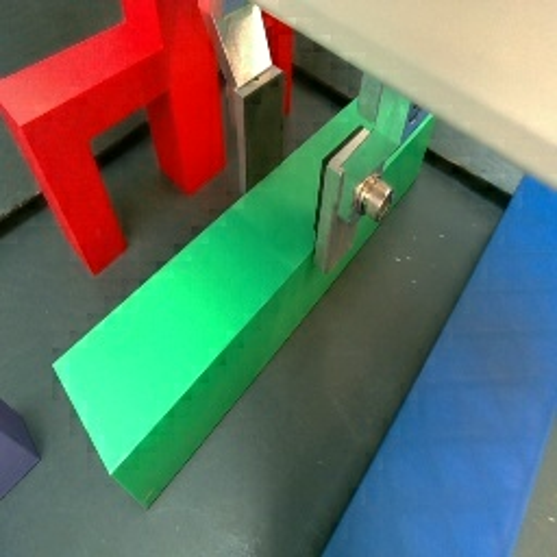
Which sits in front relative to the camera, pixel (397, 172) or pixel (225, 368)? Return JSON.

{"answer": "pixel (225, 368)"}

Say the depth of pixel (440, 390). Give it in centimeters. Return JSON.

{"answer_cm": 11.0}

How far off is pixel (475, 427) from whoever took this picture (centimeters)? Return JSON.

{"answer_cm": 10.4}

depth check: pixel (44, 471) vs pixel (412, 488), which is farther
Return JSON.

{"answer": "pixel (44, 471)"}

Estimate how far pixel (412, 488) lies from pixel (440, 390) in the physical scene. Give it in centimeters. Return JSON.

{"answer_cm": 2.7}

